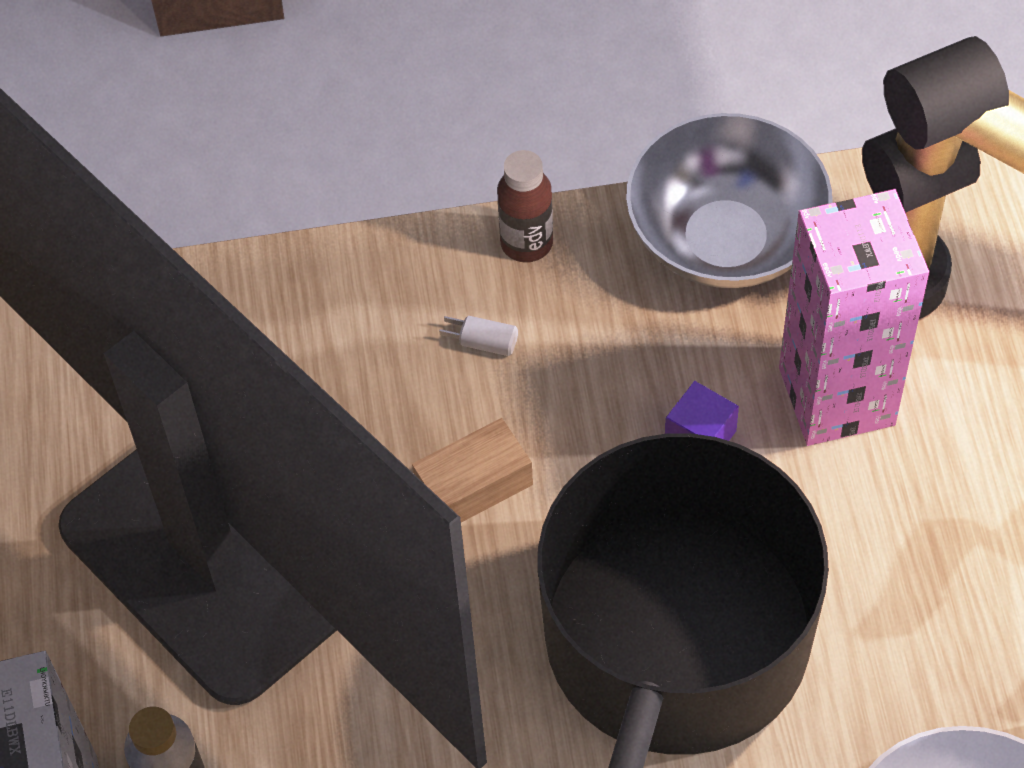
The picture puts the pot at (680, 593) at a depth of 5.6 ft.
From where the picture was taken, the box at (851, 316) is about 5.3 ft away.
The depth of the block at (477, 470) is 5.7 ft.
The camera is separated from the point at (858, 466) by 5.8 ft.
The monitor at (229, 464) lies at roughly 5.1 ft from the camera.
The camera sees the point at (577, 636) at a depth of 5.6 ft.
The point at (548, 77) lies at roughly 10.1 ft from the camera.
